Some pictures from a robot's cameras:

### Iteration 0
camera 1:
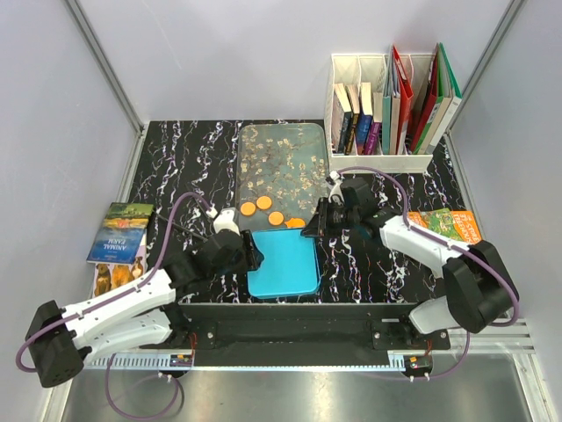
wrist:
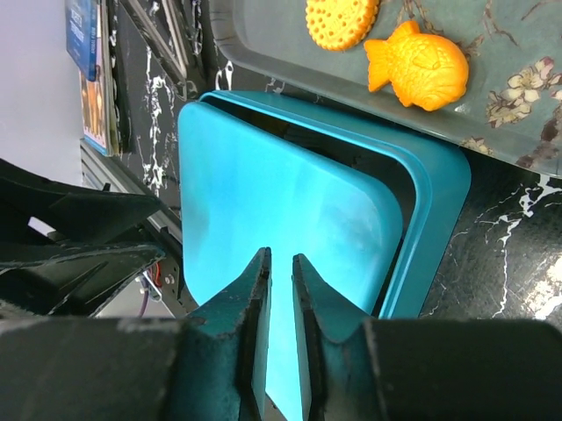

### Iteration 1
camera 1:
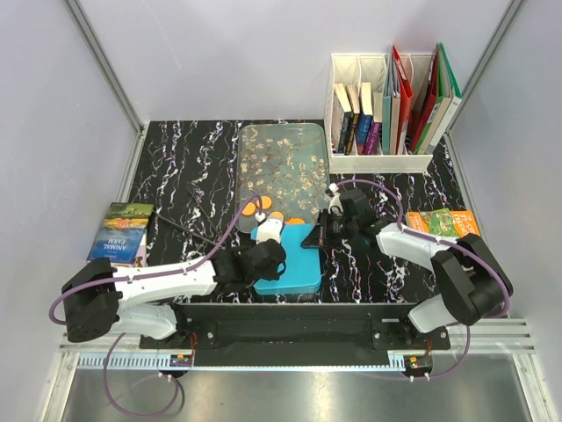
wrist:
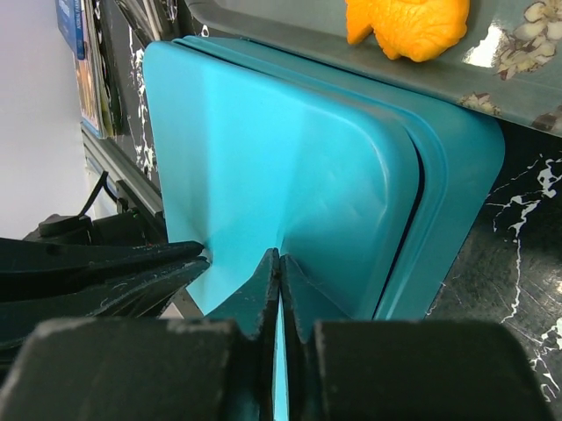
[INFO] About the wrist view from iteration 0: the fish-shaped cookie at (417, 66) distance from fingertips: 117 mm
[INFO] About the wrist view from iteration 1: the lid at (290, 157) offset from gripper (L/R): 4 mm right
